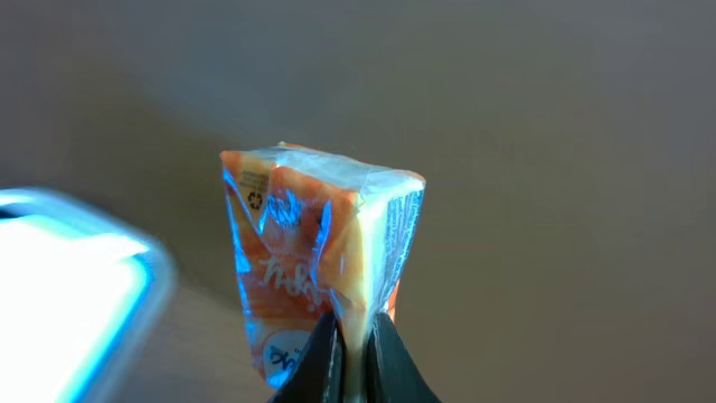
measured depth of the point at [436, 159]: 8.5 in.
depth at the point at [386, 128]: 8.2 in.
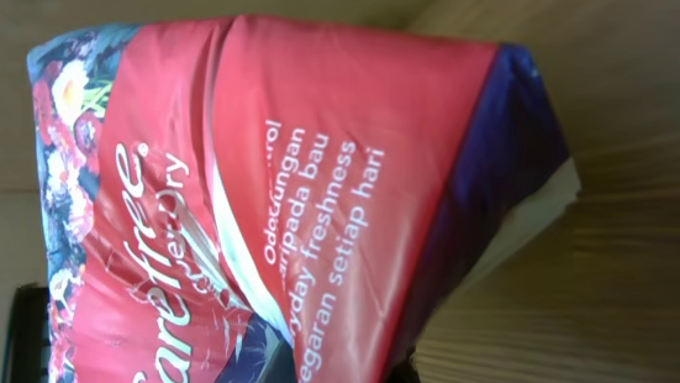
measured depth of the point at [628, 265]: 6.5 in.
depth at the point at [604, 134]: 6.9 in.
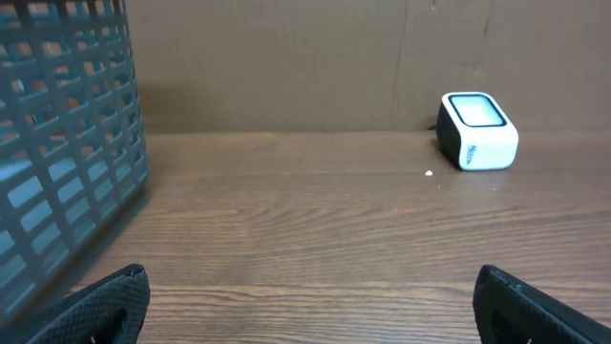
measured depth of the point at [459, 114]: 19.1 in.
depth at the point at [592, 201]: 16.0 in.
